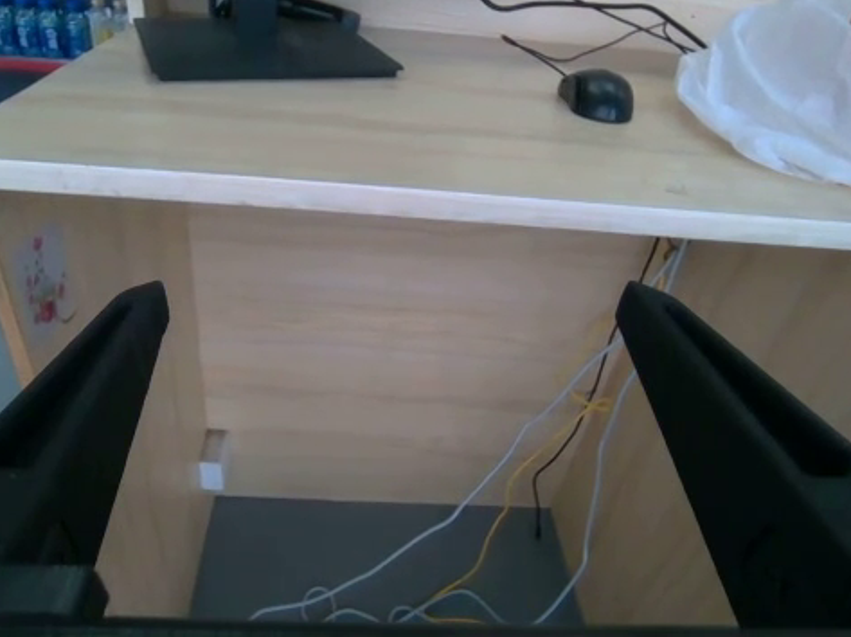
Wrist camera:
Suppose this photo were printed on window glass so it reads correctly from indoors. Seen from outdoors, is the bottle at 4,18 to the left or right of the mouse? -> Right
For the mouse to come early in a sideways sweep across the picture, which side should the sweep start on, left or right? -> Right
Suppose one were moved onto the camera's line of sight to the other, both keeping their distances. Which of the bottle at 4,18 or the mouse would do the blocking? -> The mouse
If a portrait-mode effect kept the foreground crisp and blurred the background, which of the mouse or the bottle at 4,18 would end up blurrier? -> The bottle
Viewed in portrait after an anticlockwise quarter-turn, does the bag at 799,87 lie toward the top or bottom? -> Top
